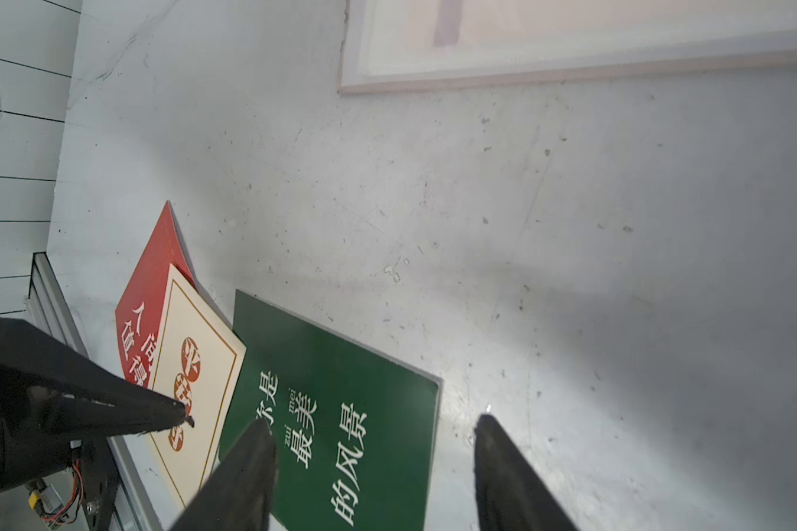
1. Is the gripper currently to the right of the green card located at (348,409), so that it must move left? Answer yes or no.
Yes.
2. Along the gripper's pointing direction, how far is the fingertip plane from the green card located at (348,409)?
~60 mm.
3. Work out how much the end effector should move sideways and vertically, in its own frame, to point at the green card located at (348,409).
Left: 11 mm and down: 65 mm.
